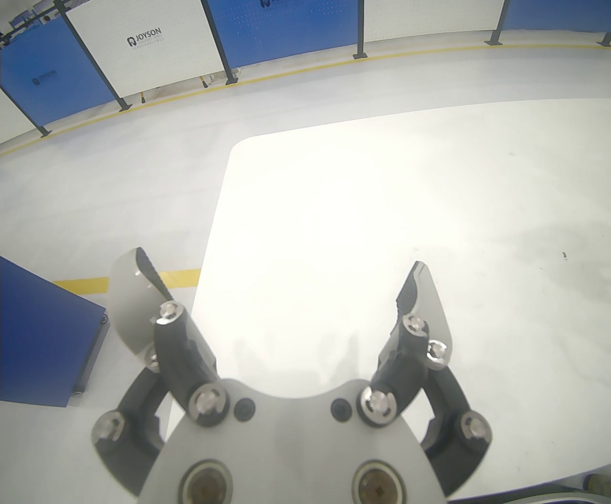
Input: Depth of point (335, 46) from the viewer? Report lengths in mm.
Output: Its depth is about 2442 mm.
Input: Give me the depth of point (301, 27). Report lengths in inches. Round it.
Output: Maybe 90 in.
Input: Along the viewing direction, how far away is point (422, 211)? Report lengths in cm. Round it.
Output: Somewhere near 33 cm.
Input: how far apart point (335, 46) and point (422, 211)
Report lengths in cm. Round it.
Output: 309 cm or so.
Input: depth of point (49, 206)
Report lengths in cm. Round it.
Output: Somewhere near 186 cm.
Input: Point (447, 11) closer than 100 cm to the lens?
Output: no
